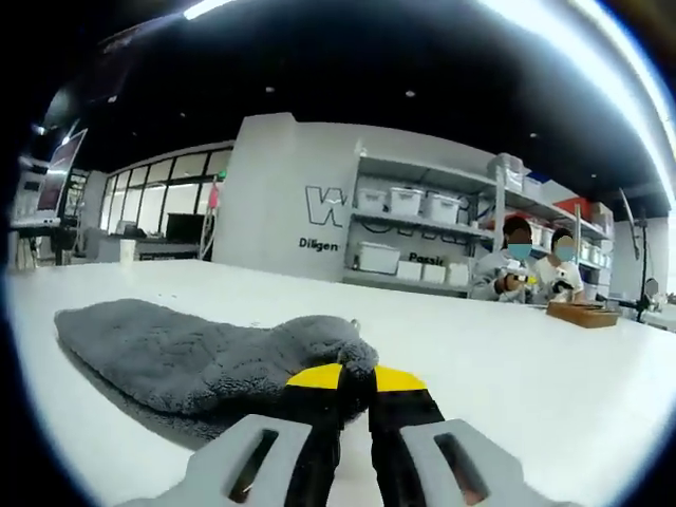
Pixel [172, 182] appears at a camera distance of 3.127 m.
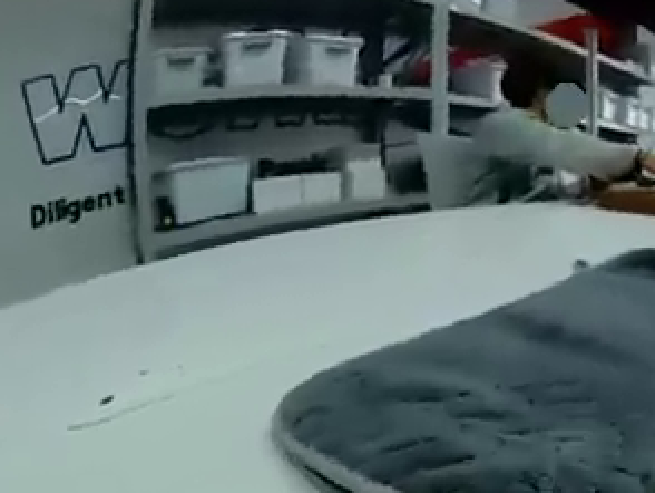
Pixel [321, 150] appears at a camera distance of 2.840 m.
